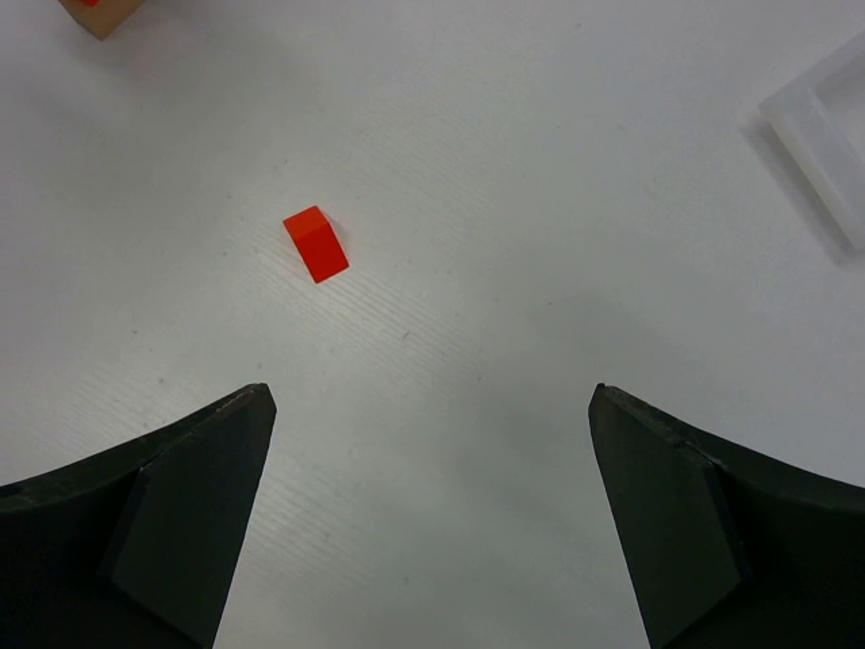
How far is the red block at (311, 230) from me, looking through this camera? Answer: about 326 millimeters
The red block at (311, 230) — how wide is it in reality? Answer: about 24 millimeters
